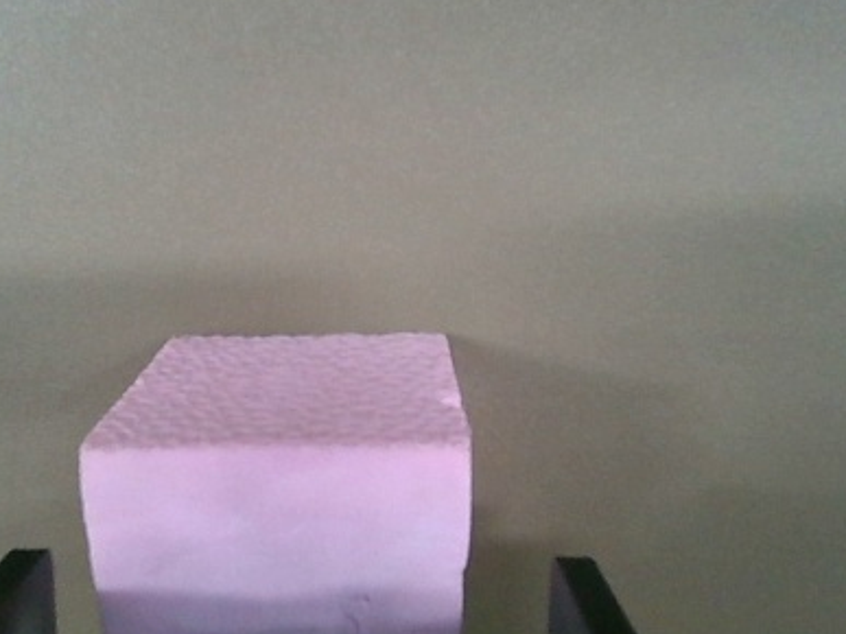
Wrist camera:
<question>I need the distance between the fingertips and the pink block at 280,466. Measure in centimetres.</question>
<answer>5.2</answer>
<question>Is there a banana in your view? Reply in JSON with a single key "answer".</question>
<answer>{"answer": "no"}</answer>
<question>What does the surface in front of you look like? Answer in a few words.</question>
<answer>A plain, greyish-brown surface</answer>
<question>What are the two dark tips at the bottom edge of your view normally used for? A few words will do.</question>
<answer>Gripping and holding objects</answer>
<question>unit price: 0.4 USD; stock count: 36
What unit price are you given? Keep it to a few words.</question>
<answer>0.4 USD</answer>
